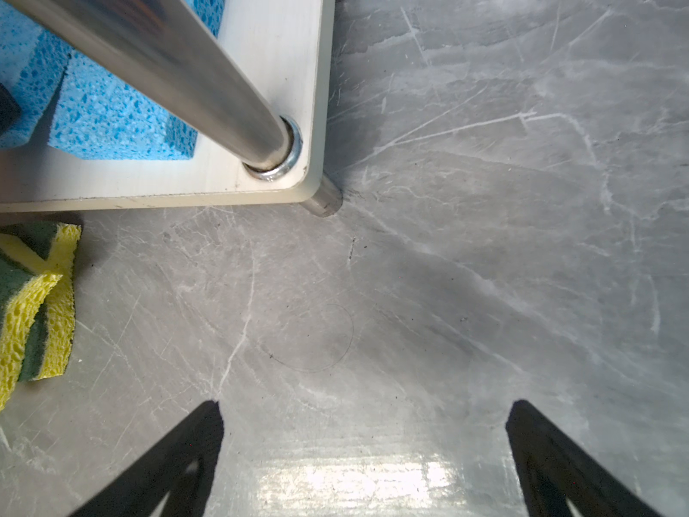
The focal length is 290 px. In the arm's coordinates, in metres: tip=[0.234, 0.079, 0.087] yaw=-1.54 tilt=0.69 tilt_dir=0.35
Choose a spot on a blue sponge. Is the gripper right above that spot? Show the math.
Blue sponge: pixel (110, 124)
Where the gripper would land: (399, 368)
Offset right in the picture: about -0.126 m
Offset up in the picture: about 0.114 m
Picture right, in the arm's axes = (cos(yaw), sin(yaw)) = (cos(-1.54), sin(-1.54)) = (0.031, -1.000)
Picture up, in the arm's axes = (-sin(yaw), cos(yaw)) = (1.000, 0.031)
Move = offset right * picture right + offset up * picture up = -0.126 * (0.031, -1.000) + 0.114 * (1.000, 0.031) = (0.110, 0.130) m
New position = tip + move = (0.234, 0.079) + (0.110, 0.130) = (0.344, 0.209) m
Length of the move = sqrt(0.110^2 + 0.130^2) = 0.170 m
Lined up (within 0.02 m)? 0.170 >= 0.02, so no
